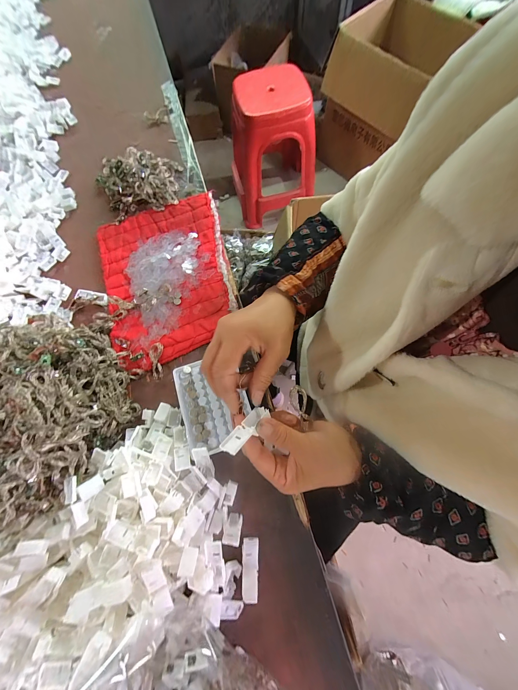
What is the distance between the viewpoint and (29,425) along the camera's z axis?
295 millimetres

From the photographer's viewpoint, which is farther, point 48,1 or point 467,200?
point 48,1

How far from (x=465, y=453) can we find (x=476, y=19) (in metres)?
1.800

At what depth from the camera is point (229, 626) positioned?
0.289m

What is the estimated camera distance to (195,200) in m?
0.483

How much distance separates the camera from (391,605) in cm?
87.9

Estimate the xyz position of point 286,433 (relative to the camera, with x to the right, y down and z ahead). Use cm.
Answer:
(2.6, 8.4, 23.4)

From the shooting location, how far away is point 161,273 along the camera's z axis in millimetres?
431

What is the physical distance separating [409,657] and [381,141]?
189.5cm

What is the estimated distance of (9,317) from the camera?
423 millimetres

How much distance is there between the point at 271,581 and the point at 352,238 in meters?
0.420

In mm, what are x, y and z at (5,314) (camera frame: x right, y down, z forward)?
(-430, -52, 421)

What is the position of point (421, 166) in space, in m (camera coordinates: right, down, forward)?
(0.123, -0.135, 0.187)

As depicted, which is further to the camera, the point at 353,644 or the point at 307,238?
the point at 353,644

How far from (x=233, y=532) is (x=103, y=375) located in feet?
0.905

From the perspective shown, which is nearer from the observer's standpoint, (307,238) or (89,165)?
(307,238)

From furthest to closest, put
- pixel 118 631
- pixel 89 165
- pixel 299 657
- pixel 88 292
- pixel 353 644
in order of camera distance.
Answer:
pixel 353 644 > pixel 89 165 > pixel 88 292 > pixel 299 657 > pixel 118 631

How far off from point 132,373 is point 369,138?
1.456m

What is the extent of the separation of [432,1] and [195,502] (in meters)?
1.962

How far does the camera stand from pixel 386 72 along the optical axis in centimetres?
109.5

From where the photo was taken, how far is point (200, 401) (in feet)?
1.158

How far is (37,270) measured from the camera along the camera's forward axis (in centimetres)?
45.9

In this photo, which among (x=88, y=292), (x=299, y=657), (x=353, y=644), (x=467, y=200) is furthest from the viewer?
(x=353, y=644)
